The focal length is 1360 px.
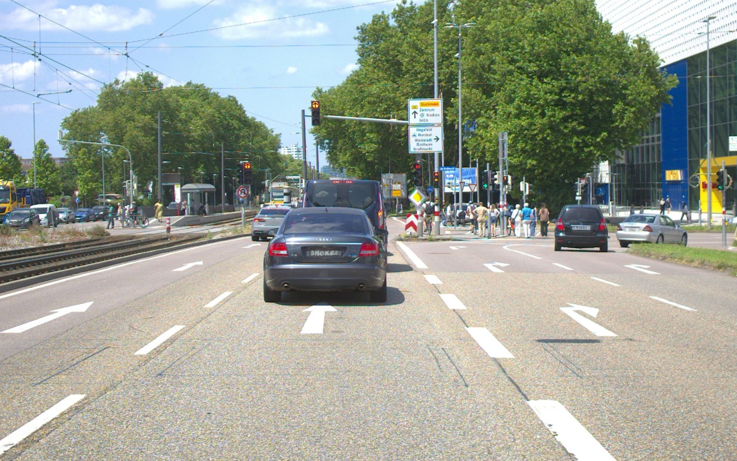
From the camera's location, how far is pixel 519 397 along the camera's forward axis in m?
10.7

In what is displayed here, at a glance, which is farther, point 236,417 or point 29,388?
point 29,388

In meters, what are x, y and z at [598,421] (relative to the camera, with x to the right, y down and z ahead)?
(1.60, 1.33, 9.48)

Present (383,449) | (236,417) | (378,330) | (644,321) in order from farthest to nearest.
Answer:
(644,321)
(378,330)
(236,417)
(383,449)

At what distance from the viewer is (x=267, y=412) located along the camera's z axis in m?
9.84

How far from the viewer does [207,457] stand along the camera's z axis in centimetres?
813

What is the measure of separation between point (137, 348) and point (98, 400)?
11.8ft

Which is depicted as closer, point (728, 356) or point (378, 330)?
point (728, 356)

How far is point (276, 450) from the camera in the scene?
27.1ft

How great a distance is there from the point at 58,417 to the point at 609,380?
15.8ft

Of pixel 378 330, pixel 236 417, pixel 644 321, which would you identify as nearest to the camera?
pixel 236 417

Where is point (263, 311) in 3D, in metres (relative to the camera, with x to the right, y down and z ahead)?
(-1.43, 1.10, 18.70)

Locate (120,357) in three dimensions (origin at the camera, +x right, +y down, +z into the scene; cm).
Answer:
(-241, 122, 1325)

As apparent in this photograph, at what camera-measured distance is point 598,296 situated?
22494mm

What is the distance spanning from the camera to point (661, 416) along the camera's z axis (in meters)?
9.73

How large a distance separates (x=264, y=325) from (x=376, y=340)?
2.19 m

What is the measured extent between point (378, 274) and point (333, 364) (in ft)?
22.2

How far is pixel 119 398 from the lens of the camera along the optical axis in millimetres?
10384

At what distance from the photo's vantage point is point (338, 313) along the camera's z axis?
18430 mm

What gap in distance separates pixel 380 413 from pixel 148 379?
2650mm

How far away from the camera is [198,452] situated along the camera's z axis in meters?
8.14

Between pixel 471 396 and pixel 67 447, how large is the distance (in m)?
3.55
